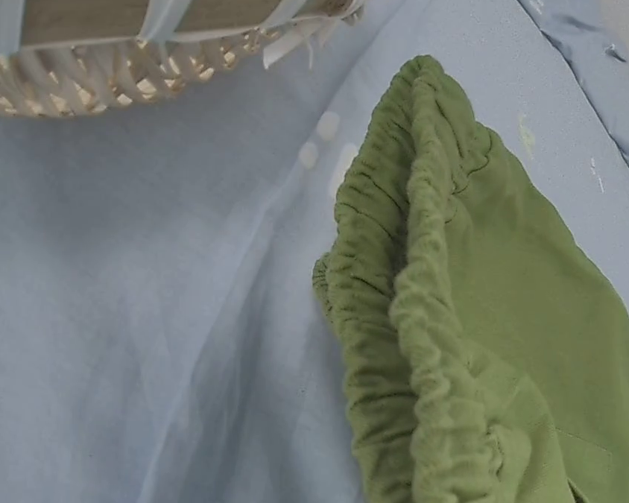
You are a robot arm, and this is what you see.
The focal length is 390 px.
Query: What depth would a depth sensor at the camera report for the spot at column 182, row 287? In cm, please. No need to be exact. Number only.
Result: 12
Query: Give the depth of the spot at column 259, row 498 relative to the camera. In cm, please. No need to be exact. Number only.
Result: 11
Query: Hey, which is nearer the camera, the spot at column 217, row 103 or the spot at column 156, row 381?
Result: spot at column 156, row 381
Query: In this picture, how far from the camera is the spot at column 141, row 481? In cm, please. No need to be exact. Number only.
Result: 9
